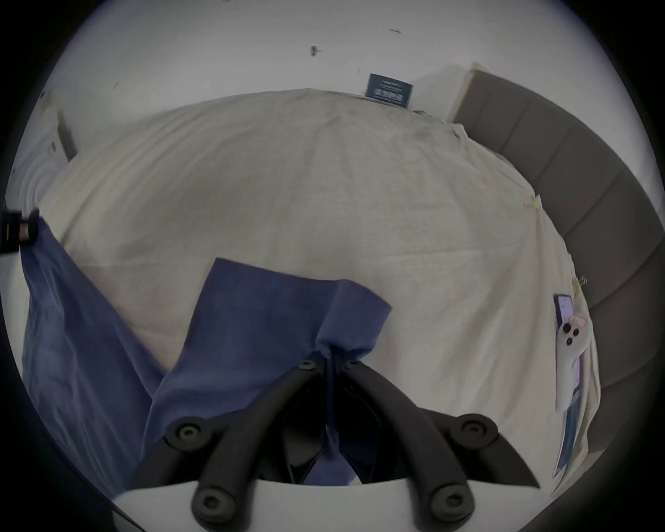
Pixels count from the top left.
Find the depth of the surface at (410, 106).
23.4 inches

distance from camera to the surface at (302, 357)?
4.1 inches

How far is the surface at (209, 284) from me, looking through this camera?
4.5 inches

